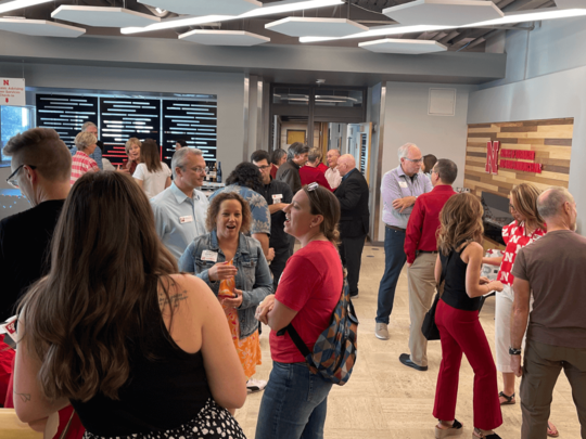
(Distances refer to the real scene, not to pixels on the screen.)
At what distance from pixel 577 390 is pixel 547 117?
169 inches

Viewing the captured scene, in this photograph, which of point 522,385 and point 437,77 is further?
point 437,77

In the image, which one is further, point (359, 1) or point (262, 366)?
point (359, 1)

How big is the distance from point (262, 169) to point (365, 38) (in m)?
5.14

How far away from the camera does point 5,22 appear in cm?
668

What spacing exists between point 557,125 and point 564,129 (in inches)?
8.6

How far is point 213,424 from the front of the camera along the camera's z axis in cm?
129

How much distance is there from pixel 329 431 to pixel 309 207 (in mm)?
1744

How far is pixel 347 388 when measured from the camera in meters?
3.99

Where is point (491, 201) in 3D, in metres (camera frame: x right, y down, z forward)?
(2.83, -0.26, 7.73)

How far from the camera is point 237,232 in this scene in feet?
9.97

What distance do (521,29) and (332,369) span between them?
674 centimetres

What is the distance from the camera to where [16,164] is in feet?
6.60

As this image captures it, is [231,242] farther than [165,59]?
No

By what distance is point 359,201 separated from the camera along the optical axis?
597 cm

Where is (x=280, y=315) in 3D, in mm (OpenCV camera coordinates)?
(-47, 372, 2110)

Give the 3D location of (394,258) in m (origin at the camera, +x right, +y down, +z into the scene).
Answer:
(0.96, 0.37, 5.14)

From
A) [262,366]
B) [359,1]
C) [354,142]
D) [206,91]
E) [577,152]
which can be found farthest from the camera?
[354,142]

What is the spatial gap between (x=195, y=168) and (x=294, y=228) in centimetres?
132

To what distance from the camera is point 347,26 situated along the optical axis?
594 centimetres

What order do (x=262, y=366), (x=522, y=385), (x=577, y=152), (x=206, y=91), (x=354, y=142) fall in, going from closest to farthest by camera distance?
(x=522, y=385) < (x=262, y=366) < (x=577, y=152) < (x=206, y=91) < (x=354, y=142)

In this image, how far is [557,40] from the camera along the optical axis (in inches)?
252

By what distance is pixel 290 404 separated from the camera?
2.13m
